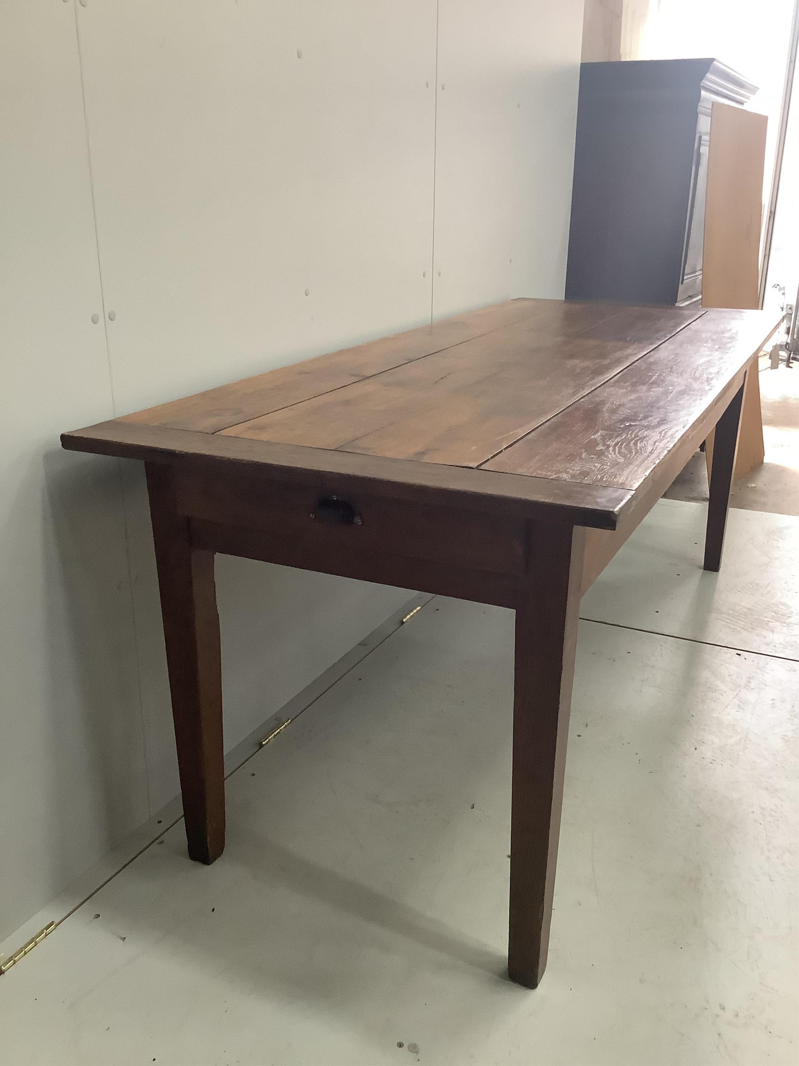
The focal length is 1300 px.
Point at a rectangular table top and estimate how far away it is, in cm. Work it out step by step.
Pixel: (472, 406)
Edges: (67, 443), (760, 348)
Apparent size = sqrt((760 - 67)^2 + (443 - 348)^2) = 699 px
True size: about 136.2 cm
Depth = focal length * true size / apparent size = 1300 * 136.2 / 699 = 253.3 cm
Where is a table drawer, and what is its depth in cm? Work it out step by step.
Pixel: (357, 521)
Edges: (178, 489), (526, 550)
Apparent size = sqrt((526 - 178)^2 + (550 - 489)^2) = 353 px
True size: about 59.4 cm
Depth = focal length * true size / apparent size = 1300 * 59.4 / 353 = 218.8 cm
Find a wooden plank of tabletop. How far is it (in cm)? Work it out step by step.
Pixel: (355, 473)
Edges: (61, 435), (627, 507)
Apparent size = sqrt((627 - 61)^2 + (507 - 435)^2) = 571 px
True size: about 92.7 cm
Depth = focal length * true size / apparent size = 1300 * 92.7 / 571 = 211.1 cm
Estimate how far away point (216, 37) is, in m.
2.556
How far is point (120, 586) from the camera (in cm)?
255.4
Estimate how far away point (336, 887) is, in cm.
260.2
